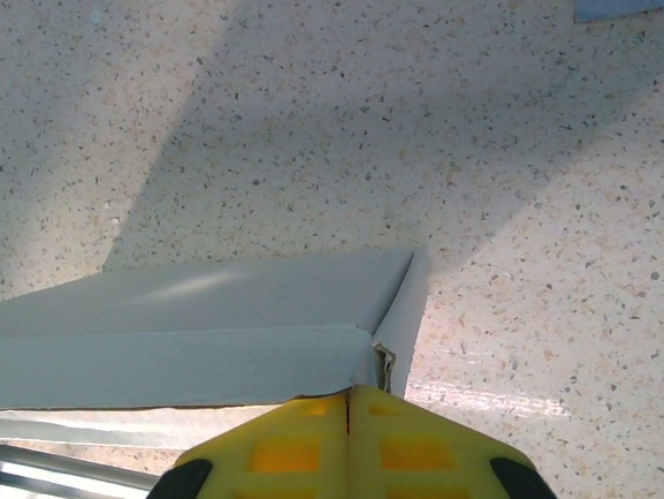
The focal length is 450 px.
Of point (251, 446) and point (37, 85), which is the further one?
point (37, 85)

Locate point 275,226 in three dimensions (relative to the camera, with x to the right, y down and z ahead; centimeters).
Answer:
(-3.1, -1.3, 25.0)

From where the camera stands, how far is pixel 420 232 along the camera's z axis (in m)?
0.231

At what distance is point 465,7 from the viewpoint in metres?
0.212

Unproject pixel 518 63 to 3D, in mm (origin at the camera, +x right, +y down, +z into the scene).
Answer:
(88, -88, 209)

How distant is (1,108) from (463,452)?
1.114 feet

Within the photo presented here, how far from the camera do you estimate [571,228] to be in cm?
21.3

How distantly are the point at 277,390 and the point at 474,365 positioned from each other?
165mm

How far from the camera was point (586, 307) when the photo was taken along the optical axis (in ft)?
0.707

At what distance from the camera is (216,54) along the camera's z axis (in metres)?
0.246

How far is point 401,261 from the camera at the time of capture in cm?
20.2

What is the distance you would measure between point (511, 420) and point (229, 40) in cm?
25.1

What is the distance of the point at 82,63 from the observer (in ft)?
0.878

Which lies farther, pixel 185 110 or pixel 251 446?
pixel 185 110

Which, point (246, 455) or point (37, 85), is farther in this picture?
point (37, 85)

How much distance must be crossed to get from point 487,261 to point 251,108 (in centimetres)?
14.8

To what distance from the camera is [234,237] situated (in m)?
0.257
